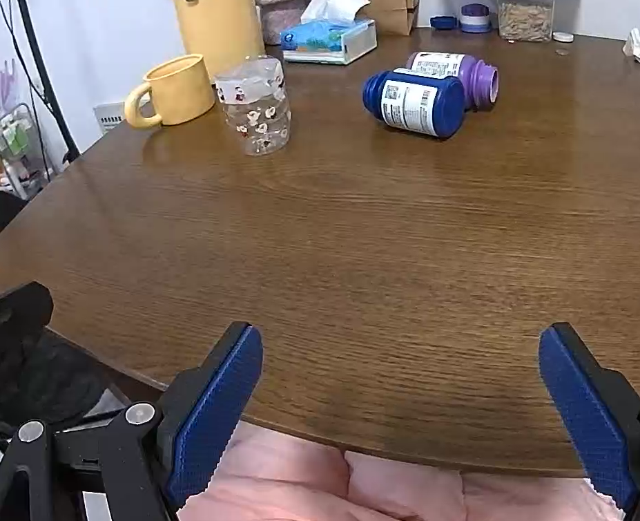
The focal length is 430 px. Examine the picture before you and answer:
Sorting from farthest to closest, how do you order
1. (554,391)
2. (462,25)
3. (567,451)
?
1. (462,25)
2. (567,451)
3. (554,391)

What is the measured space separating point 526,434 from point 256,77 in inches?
14.49

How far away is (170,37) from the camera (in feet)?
3.311

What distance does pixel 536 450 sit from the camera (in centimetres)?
17.9

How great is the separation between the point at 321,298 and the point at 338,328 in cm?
2.8

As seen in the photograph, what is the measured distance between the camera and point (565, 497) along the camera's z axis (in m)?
0.180

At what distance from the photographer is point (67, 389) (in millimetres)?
808

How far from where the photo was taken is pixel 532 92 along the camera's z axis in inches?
17.77

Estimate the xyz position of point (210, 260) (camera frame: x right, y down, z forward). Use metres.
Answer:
(-0.089, 0.001, 0.338)

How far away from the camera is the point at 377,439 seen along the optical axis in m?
0.208

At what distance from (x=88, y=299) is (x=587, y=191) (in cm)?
44.0

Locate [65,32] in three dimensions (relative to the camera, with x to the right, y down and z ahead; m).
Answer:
(-0.941, -0.734, 1.137)

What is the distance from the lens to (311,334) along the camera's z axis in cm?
26.7

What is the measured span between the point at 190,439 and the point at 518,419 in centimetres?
17.9

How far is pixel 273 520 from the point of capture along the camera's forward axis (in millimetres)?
238

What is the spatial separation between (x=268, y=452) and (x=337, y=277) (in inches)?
5.32

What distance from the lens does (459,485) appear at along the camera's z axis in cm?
20.0

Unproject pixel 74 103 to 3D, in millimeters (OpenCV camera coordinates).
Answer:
(-970, -549, 1356)

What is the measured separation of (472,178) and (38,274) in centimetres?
44.1

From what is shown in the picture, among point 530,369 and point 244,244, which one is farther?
point 244,244

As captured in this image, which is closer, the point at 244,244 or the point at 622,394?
the point at 622,394

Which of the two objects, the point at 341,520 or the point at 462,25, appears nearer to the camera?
the point at 341,520

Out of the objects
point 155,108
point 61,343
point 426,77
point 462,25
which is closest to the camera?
point 61,343
